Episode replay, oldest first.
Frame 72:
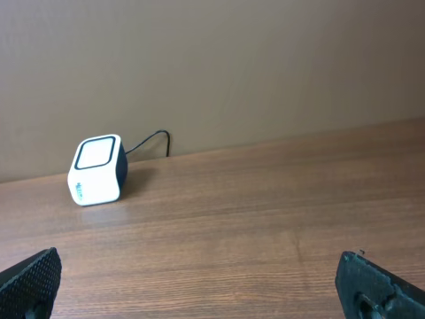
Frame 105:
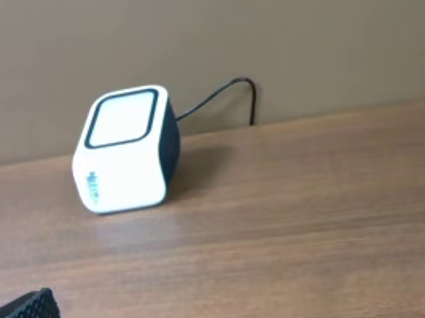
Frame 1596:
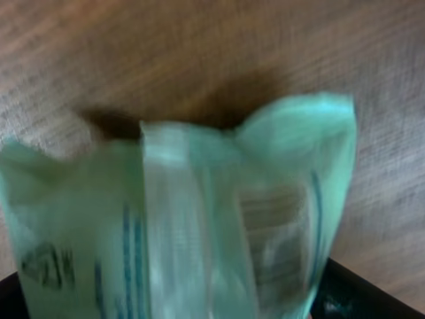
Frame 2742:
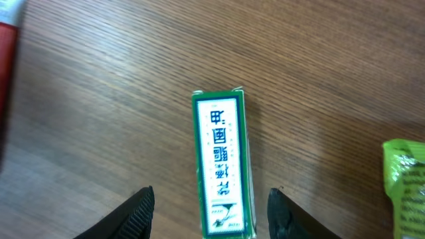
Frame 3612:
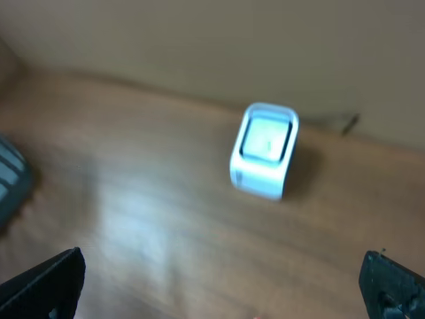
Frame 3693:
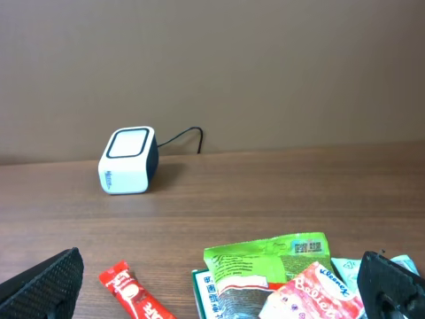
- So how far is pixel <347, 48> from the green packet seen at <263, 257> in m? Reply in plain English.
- From pixel <347, 48> to the green packet seen at <263, 257> it is 0.43 m.
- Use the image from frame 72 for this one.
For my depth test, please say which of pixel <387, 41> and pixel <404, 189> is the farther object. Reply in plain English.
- Ranking pixel <387, 41> and pixel <404, 189> by depth, the farther comes out as pixel <387, 41>.
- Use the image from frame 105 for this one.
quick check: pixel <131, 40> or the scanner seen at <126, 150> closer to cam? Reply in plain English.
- Between pixel <131, 40> and the scanner seen at <126, 150>, the one closer to the camera is the scanner seen at <126, 150>.
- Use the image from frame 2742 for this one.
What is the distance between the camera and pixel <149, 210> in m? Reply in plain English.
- The estimated depth of pixel <149, 210> from the camera is 0.09 m.
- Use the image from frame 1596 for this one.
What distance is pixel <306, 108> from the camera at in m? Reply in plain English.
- Pixel <306, 108> is at a depth of 0.08 m.
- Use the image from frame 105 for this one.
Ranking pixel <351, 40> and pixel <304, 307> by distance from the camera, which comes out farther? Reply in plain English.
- Of pixel <351, 40> and pixel <304, 307>, the more distant from the viewpoint is pixel <351, 40>.
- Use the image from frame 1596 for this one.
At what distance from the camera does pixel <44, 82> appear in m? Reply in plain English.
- Relative to the camera, pixel <44, 82> sits at a depth of 0.07 m.
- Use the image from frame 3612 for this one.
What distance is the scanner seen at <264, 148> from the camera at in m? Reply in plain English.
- The distance from the camera to the scanner seen at <264, 148> is 0.45 m.
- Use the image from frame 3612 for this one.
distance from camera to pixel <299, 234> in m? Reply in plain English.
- Pixel <299, 234> has a depth from the camera of 0.44 m.
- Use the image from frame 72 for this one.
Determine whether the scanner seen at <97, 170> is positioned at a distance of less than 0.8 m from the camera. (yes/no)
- yes
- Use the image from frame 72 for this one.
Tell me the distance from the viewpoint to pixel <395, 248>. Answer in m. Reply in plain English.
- The camera's distance to pixel <395, 248> comes out to 0.32 m.
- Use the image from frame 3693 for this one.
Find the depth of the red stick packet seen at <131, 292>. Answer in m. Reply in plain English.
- Measured from the camera, the red stick packet seen at <131, 292> is 0.30 m away.
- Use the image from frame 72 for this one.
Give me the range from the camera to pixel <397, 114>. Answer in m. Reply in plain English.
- Looking through the camera, pixel <397, 114> is about 0.60 m away.
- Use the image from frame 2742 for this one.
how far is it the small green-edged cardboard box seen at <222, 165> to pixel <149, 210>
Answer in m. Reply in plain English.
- In the real scene, the small green-edged cardboard box seen at <222, 165> and pixel <149, 210> are separated by 0.05 m, point to point.
